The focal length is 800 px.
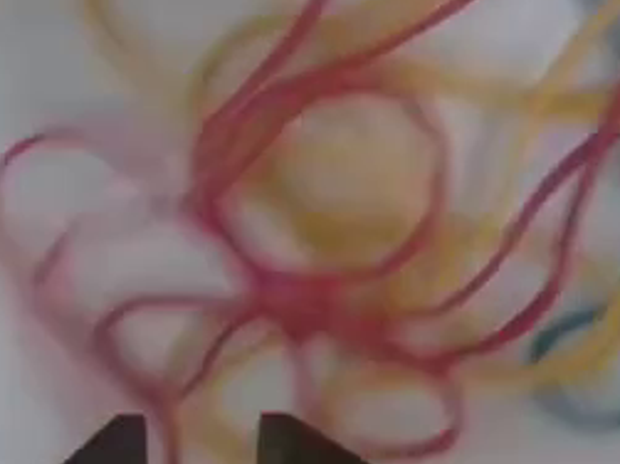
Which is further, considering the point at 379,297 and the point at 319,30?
the point at 379,297

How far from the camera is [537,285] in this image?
0.512 ft

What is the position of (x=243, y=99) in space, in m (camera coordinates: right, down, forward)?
(-0.012, -0.023, 0.144)

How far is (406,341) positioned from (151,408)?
0.061m

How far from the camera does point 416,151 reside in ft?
0.479

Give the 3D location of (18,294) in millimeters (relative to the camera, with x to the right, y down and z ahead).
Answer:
(-61, 13, 160)

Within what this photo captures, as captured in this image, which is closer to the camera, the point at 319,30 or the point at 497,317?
the point at 319,30

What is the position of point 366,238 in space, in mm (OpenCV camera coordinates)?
(10, 1, 155)

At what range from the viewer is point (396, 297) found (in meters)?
0.161

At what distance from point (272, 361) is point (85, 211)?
0.051 metres

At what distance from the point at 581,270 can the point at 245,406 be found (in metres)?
0.073

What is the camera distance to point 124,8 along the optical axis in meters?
0.138

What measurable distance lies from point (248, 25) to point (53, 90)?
0.126 feet

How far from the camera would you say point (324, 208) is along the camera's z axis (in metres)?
0.153

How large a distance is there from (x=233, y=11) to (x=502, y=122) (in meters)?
0.047

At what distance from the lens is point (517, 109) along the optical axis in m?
0.141

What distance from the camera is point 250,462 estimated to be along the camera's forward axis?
18.5 centimetres

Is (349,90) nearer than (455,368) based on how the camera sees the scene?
Yes

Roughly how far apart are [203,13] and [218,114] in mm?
18

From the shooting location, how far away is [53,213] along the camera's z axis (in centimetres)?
15.9

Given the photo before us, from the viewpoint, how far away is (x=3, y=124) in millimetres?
150
